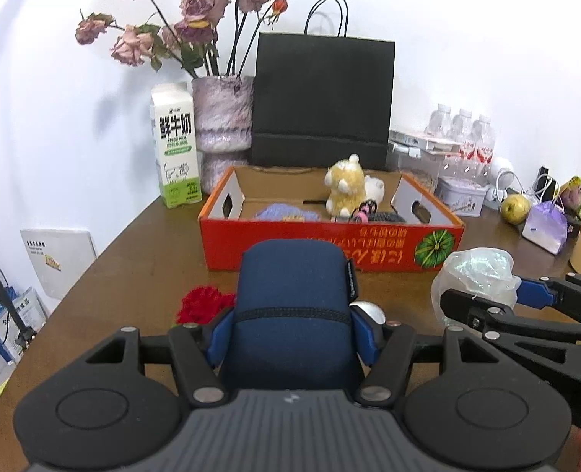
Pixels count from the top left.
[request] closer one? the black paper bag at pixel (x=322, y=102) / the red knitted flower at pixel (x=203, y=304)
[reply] red knitted flower
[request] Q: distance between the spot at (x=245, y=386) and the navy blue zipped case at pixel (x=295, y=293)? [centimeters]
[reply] 5.2
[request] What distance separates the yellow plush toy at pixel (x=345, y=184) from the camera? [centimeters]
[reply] 41.2
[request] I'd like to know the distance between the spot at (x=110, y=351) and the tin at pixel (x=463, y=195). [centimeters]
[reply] 62.0
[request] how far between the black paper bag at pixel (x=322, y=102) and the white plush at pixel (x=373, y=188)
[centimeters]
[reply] 18.1
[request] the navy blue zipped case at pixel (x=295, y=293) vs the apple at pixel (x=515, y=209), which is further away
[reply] apple
